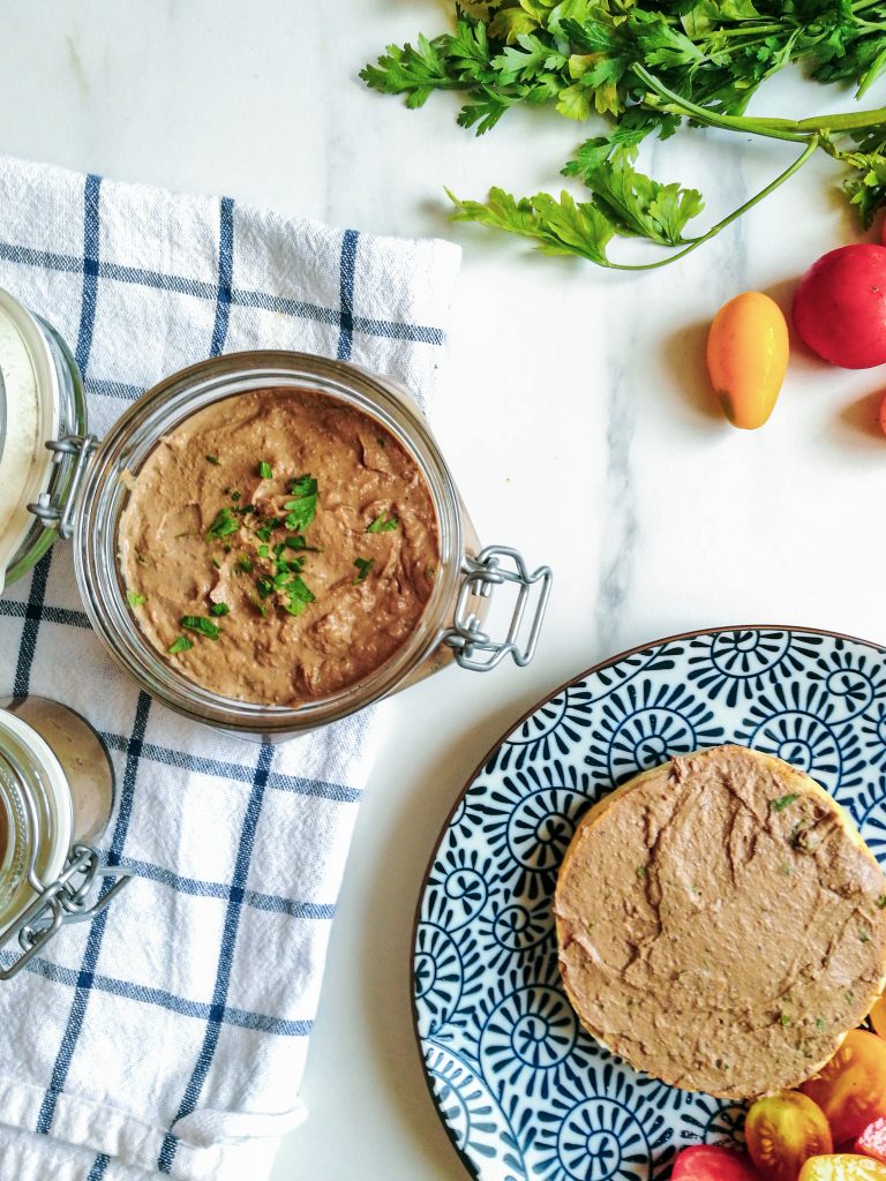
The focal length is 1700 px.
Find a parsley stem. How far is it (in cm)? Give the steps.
Pixel: (733, 216)
Opposite edges: (614, 268), (818, 145)
Size in the image = √((818 - 614)² + (268 - 145)²) = 238 px
Actual size ≈ 6.8 cm
Depth = focal length × actual size / size in the image = 1700 × 6.8 / 238 = 48.6 cm
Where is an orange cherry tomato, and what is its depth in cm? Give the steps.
Pixel: (748, 356)
Opposite edges: (745, 429), (750, 292)
Size in the image = √((750 - 745)² + (429 - 292)²) = 137 px
Actual size ≈ 3.9 cm
Depth = focal length × actual size / size in the image = 1700 × 3.9 / 137 = 48.4 cm
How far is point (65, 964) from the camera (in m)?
0.508
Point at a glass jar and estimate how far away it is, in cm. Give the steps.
Pixel: (436, 618)
Opposite edges: (85, 483), (539, 618)
Size in the image = √((539 - 85)² + (618 - 483)²) = 474 px
Actual size ≈ 12.7 cm
Depth = focal length × actual size / size in the image = 1700 × 12.7 / 474 = 45.5 cm
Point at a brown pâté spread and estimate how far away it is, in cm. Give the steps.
Pixel: (278, 547)
Opposite edges: (129, 603), (427, 488)
Size in the image = √((427 - 129)² + (603 - 488)²) = 319 px
Actual size ≈ 8.6 cm
Depth = focal length × actual size / size in the image = 1700 × 8.6 / 319 = 45.8 cm
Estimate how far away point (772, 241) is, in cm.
50.5
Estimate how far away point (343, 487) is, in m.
0.453
